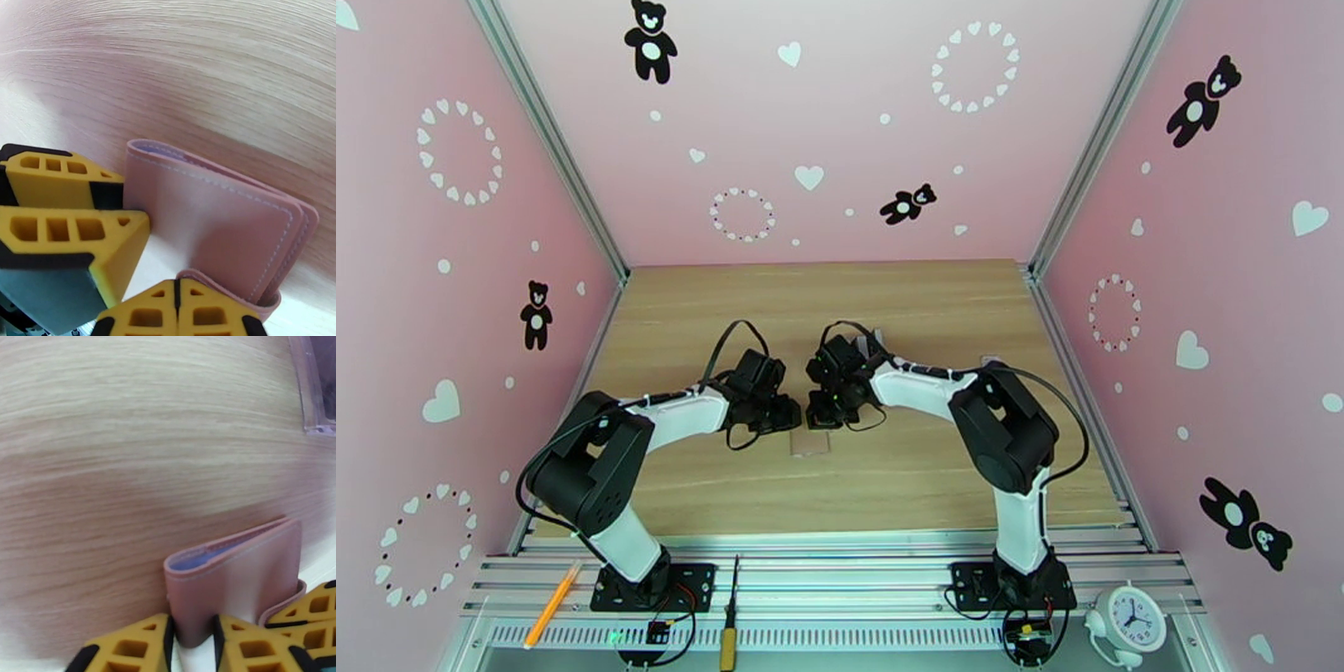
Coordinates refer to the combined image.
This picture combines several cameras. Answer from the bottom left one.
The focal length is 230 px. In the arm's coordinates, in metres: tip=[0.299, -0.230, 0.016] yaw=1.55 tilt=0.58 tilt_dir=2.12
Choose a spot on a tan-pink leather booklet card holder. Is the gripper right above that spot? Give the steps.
Tan-pink leather booklet card holder: at (244, 573)
Going straight down, the gripper lands at: (195, 622)
Error right in the image ≈ 0.020 m
Error up in the image ≈ 0.021 m
Image right, in the arm's axes = (cos(yaw), sin(yaw)) = (cos(1.55), sin(1.55)) = (0.021, 1.000)
Image up, in the arm's axes = (-sin(yaw), cos(yaw)) = (-1.000, 0.021)
Move = error right * image right + error up * image up = 0.020 * (0.021, 1.000) + 0.021 * (-1.000, 0.021) = (-0.021, 0.020) m
New position = tip + move = (0.299, -0.230) + (-0.021, 0.020) = (0.278, -0.210) m
Distance to move = sqrt((-0.021)^2 + 0.020^2) = 0.029 m
Lined up (within 0.02 m)? 0.029 >= 0.02, so no
